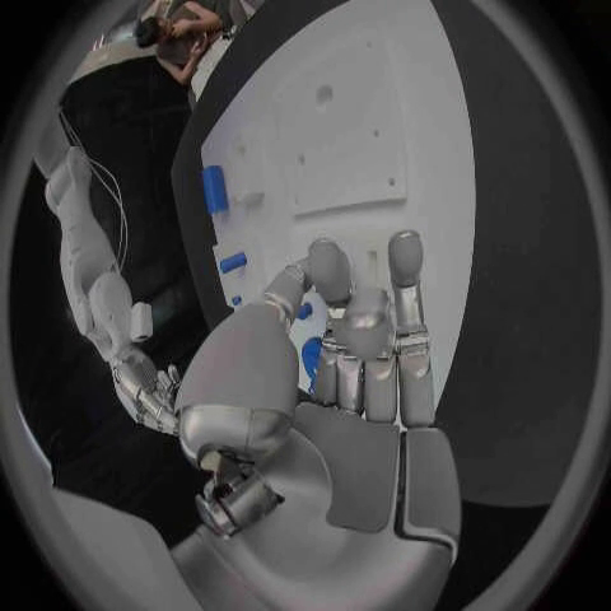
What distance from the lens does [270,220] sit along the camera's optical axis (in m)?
0.184

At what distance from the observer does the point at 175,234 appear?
48.8 centimetres

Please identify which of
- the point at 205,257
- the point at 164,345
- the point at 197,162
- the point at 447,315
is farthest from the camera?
the point at 164,345

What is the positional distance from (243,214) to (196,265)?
13.40 inches

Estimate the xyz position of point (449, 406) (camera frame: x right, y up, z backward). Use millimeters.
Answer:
(141, -81, -126)

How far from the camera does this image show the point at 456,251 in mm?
89

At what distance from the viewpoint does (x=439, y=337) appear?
116 millimetres

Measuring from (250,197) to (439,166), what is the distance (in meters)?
0.184

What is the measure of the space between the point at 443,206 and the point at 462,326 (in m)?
0.074

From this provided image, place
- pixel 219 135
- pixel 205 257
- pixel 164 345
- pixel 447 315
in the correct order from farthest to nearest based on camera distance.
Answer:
1. pixel 164 345
2. pixel 205 257
3. pixel 219 135
4. pixel 447 315

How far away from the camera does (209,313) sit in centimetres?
51.8

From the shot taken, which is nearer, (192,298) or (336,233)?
(336,233)

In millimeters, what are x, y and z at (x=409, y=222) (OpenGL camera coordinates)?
(71, 47, -103)

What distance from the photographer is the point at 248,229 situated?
0.214m

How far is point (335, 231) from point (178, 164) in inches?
18.96

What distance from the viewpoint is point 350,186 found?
0.116m

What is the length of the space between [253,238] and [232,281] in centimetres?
9.7

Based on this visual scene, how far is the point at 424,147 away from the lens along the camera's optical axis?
7.8 cm

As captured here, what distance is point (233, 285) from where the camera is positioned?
0.273m

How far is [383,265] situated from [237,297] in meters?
0.218

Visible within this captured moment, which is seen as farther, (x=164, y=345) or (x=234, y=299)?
(x=164, y=345)

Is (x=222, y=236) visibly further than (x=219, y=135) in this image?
Yes

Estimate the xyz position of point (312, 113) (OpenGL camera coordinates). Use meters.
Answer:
(0.003, 0.126, -0.108)
